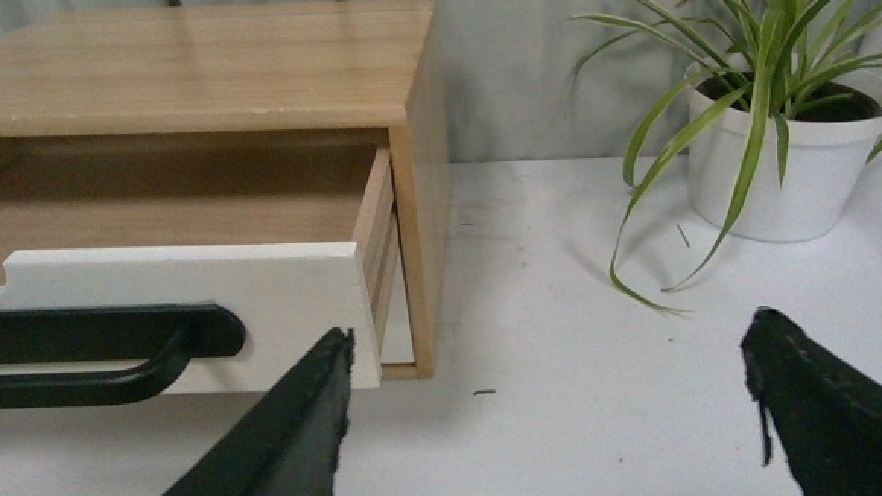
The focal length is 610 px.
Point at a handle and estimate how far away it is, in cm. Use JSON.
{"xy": [196, 329], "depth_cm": 24.7}
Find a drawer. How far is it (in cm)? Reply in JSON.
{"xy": [268, 225], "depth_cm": 37.3}
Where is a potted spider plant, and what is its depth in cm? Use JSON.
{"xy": [765, 184], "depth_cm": 52.5}
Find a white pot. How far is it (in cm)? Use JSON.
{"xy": [799, 210], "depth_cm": 53.9}
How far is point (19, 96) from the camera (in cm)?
35.6
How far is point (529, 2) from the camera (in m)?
0.60
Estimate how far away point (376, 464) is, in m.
0.38
